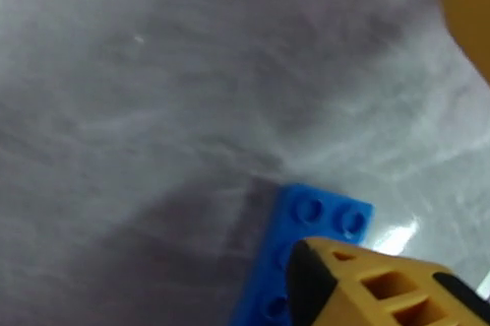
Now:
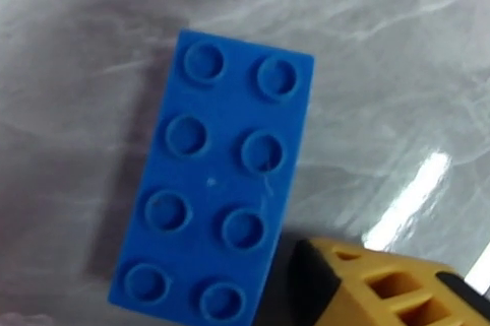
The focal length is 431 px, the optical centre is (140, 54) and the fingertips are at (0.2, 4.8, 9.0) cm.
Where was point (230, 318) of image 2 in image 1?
out of view
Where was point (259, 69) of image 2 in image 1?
[343, 216]
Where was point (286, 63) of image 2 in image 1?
[360, 214]
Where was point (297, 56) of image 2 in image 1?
[364, 206]
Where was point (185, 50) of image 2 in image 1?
[297, 200]
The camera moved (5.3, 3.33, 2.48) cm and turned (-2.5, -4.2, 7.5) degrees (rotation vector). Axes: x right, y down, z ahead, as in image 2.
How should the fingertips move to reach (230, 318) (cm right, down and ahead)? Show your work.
Match in image 1: out of view, so can't triangulate
Depth ≈ 7.2 cm
Right of the camera ≈ 1.8 cm
Down from the camera ≈ 5.3 cm
Offset = (right, down, depth) − fingertips = (1.8, 5.3, 7.2) − (0.2, 4.8, 9.0) = (1.6, 0.5, -1.8) cm
Between the fingers? yes
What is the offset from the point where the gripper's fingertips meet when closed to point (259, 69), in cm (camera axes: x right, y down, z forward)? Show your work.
Match in image 1: (343, 216)
Lens distortion: too large to triangulate
Depth ≈ 8.8 cm
Right of the camera = (x − centre x) × depth ÷ focal length = (259 − 140) × 8.8 ÷ 431 = 2.4 cm
Down from the camera = (y − centre y) × depth ÷ focal length = (69 − 54) × 8.8 ÷ 431 = 0.3 cm
Offset = (right, down, depth) − fingertips = (2.4, 0.3, 8.8) − (0.2, 4.8, 9.0) = (2.2, -4.5, -0.2) cm
Between the fingers? no
